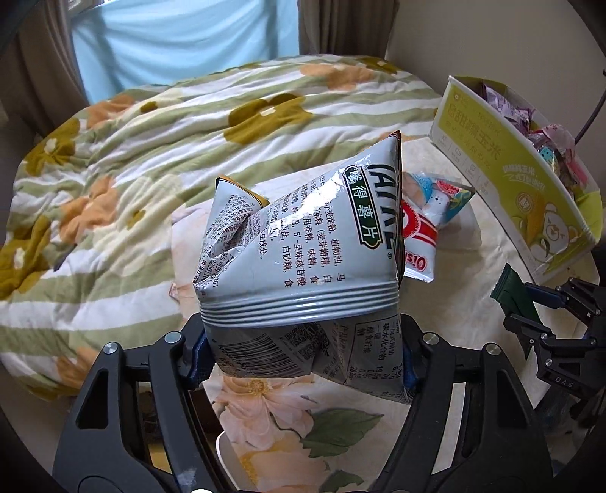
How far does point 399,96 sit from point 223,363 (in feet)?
3.30

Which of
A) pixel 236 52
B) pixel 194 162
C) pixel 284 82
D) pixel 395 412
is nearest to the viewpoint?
pixel 395 412

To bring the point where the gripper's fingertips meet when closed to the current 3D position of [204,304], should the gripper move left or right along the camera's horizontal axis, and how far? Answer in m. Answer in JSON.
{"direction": "left", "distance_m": 0.035}

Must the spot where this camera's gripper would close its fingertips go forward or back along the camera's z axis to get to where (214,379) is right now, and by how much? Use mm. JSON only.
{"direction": "forward", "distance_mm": 32}

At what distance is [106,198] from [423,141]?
0.80m

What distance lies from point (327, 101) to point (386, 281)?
78.2 cm

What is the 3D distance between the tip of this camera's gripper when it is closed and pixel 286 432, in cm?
13.4

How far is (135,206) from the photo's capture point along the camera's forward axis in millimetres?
483

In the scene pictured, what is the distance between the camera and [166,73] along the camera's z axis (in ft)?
2.73

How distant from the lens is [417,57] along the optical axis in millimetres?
887

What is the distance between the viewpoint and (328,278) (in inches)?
2.55

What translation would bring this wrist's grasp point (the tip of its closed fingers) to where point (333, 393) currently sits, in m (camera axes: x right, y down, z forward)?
(0.026, 0.101, 0.032)

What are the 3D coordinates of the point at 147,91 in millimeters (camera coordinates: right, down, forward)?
(-711, -651, 748)

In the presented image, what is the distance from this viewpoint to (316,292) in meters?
0.06

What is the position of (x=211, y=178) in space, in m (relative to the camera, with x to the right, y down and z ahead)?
(-0.219, -0.130, 0.520)

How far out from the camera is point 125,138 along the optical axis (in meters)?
0.57

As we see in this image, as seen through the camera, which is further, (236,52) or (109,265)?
(236,52)

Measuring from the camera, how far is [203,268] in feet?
0.27

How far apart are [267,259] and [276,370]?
0.05 meters

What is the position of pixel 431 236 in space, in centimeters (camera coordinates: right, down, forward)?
(10.1, 0.2, 16.2)

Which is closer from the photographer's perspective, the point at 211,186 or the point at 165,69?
the point at 211,186

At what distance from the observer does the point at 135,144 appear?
1.881ft

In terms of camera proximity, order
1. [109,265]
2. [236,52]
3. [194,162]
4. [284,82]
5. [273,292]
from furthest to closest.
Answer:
1. [236,52]
2. [284,82]
3. [194,162]
4. [109,265]
5. [273,292]

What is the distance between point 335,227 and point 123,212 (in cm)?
62.6

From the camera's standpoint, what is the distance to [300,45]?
1.00 m

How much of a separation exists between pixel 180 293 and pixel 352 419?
0.20 metres

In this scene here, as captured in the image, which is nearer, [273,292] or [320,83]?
[273,292]
